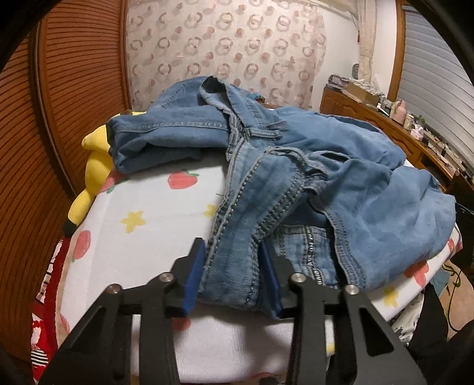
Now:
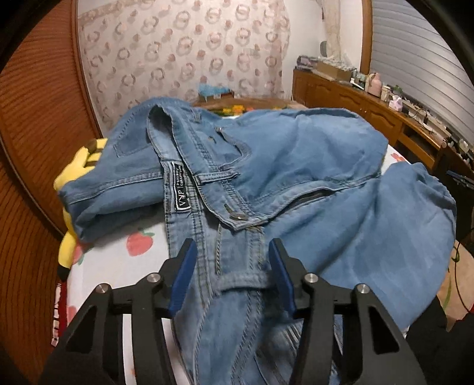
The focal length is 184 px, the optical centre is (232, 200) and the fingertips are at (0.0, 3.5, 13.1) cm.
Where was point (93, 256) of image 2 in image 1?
[126, 187]
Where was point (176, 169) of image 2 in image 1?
[230, 122]
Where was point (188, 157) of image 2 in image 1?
[241, 114]
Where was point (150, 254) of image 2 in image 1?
[192, 189]
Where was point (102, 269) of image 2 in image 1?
[134, 198]
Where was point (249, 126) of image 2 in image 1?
[287, 116]
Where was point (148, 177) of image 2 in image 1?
[205, 125]
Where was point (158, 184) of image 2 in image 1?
[213, 132]
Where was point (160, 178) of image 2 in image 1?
[216, 128]
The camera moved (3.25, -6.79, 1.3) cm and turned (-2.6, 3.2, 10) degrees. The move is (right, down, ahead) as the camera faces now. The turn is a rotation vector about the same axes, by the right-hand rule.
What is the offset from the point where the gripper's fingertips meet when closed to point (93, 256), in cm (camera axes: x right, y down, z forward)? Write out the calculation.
Same point in image 1: (126, 187)
Lens distortion: too large to triangulate
Estimated depth: about 16.6 cm
Right of the camera: about -16.8 cm
Down from the camera: about 6.7 cm
Offset = (right, down, depth) - fingertips = (-16.8, 6.7, 16.6) - (0.0, 3.5, 13.1) = (-16.8, 3.2, 3.5) cm
Between the fingers? no
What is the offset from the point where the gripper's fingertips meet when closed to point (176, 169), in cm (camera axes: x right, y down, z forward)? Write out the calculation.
Same point in image 1: (230, 122)
Lens distortion: too large to triangulate
Estimated depth: about 20.2 cm
Right of the camera: about -6.4 cm
Down from the camera: about -3.5 cm
Offset = (right, down, depth) - fingertips = (-6.4, -3.5, 20.2) - (0.0, 3.5, 13.1) = (-6.4, -7.0, 7.1) cm
Between the fingers? no
